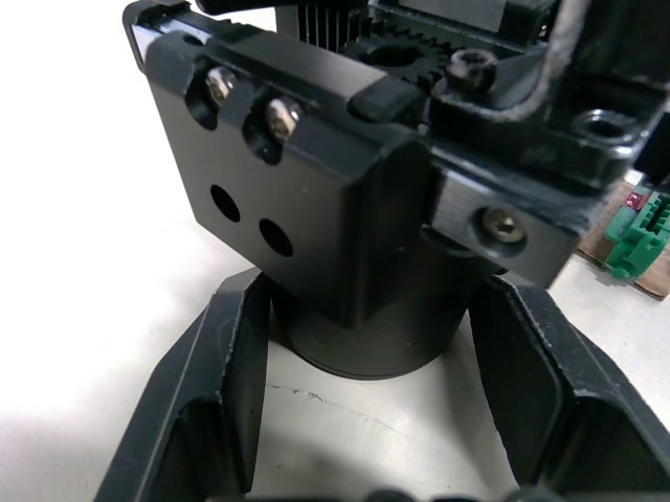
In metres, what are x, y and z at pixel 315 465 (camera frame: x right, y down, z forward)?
(-0.004, 0.042, 0.078)

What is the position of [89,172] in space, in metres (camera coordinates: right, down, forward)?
(-0.080, -0.025, 0.132)

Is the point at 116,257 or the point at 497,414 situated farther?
the point at 116,257

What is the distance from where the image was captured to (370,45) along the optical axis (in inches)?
2.40

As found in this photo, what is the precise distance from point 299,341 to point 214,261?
0.038m

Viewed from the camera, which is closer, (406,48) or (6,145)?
(406,48)

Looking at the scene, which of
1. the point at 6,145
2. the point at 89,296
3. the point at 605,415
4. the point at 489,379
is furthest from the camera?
the point at 6,145

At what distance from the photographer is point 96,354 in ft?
0.301

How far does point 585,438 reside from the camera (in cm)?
5.7

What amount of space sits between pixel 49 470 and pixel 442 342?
0.079 meters

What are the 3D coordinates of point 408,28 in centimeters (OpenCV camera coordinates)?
(1.1, -3.4, 6.3)

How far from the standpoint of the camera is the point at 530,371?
63mm

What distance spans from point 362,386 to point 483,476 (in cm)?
2.8

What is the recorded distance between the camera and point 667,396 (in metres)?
0.087

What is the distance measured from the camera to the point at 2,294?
102mm

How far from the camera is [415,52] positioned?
0.060 metres

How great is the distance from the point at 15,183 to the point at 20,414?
0.263ft

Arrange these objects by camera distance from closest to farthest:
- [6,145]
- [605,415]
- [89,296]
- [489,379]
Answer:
[605,415]
[489,379]
[89,296]
[6,145]

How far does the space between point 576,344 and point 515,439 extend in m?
0.020

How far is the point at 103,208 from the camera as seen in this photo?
12.1 cm

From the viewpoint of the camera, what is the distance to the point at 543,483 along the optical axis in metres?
0.063

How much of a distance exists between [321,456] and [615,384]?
5.2 centimetres

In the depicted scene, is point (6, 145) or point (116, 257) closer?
point (116, 257)
